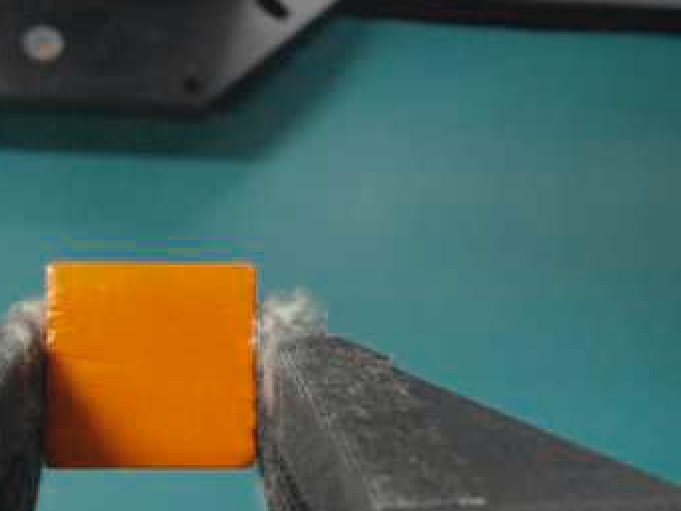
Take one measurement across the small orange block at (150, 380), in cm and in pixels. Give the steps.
Physical span ≈ 2.5 cm
Edges: (150, 468), (152, 263)
Span in the image = sqrt((152 - 150)^2 + (468 - 263)^2) = 205 px
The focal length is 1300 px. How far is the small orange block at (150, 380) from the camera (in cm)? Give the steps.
Depth = focal length * physical span / span in the image = 1300 * 2.5 / 205 = 15.9 cm
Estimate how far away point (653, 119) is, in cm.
38.1
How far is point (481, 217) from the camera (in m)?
0.361
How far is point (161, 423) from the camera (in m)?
0.158
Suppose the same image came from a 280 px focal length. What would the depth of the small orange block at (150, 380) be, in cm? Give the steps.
Depth = focal length * physical span / span in the image = 280 * 2.5 / 205 = 3.4 cm
